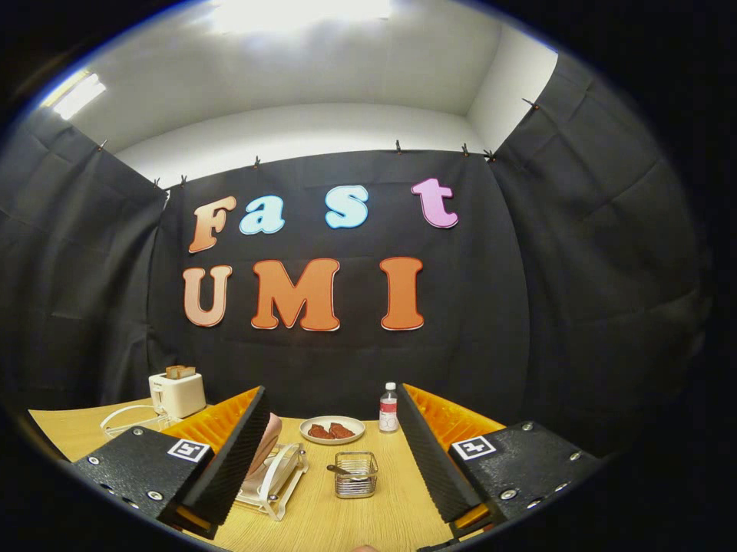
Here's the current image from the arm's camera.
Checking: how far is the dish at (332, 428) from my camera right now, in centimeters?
59.7 cm
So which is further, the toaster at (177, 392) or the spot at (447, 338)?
the spot at (447, 338)
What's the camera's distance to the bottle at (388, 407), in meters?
0.609 m
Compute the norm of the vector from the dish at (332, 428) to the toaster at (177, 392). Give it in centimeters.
48.4 cm
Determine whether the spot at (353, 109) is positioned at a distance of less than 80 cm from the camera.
no
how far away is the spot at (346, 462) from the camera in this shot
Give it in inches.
13.3 in
